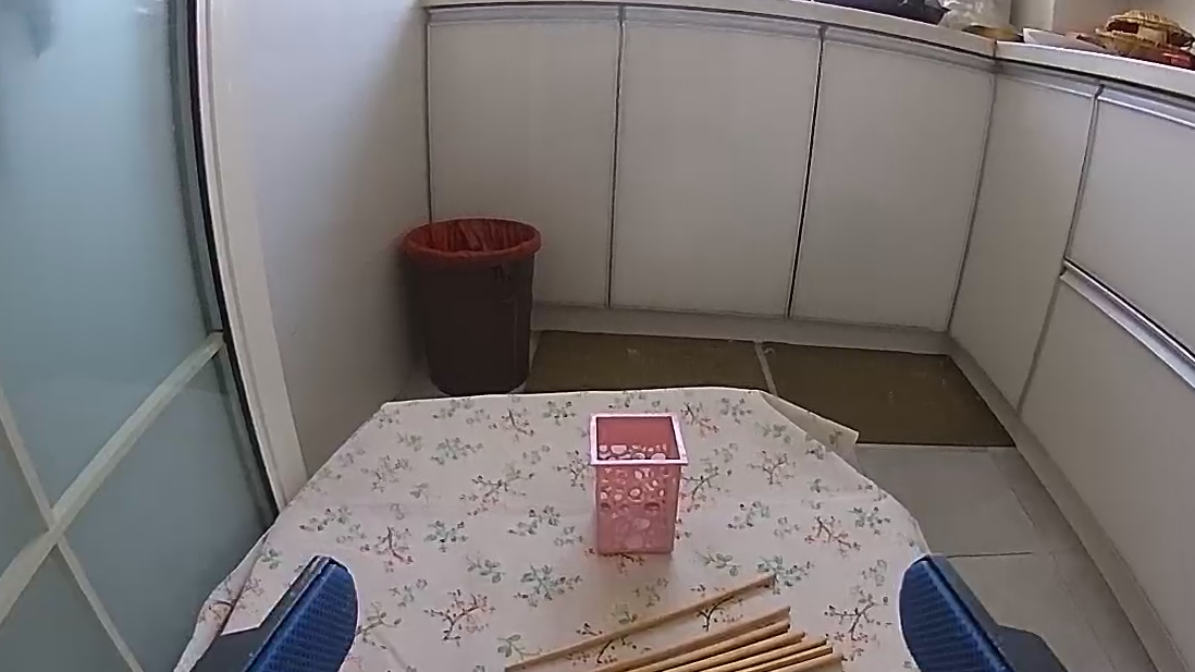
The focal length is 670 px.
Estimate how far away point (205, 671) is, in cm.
7.7
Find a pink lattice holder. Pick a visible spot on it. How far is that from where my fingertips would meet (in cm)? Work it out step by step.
Where the fingertips would meet: at (631, 554), depth ≈ 13.1 cm
Pink lattice holder: at (635, 475), depth ≈ 53.6 cm
Ahead = object depth − fingertip depth = 53.6 − 13.1 = 40.5 cm
Right of the fingertips ≈ 0.2 cm
Down from the fingertips ≈ 4.2 cm
Distance = √(ahead² + right² + down²) = √(40.5² + 0.2² + 4.2²) = 40.7 cm
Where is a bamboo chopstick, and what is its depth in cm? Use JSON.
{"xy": [768, 578], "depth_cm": 55.1}
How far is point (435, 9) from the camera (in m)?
1.179
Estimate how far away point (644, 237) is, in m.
1.418
